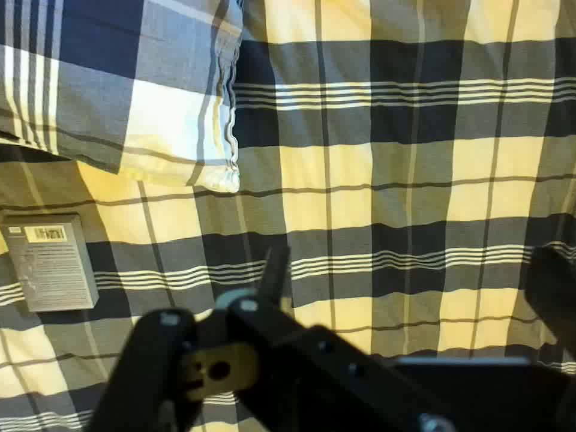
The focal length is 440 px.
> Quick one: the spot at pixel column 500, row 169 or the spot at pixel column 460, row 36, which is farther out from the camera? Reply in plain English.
That would be the spot at pixel column 500, row 169.
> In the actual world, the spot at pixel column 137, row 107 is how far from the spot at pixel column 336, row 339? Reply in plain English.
It's about 398 millimetres.
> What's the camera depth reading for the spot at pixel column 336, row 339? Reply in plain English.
93 millimetres, roughly.
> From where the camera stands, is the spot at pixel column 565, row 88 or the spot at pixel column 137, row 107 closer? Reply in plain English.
The spot at pixel column 137, row 107, it seems.
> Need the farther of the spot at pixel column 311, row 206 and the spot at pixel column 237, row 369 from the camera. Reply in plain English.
The spot at pixel column 311, row 206 is further away.
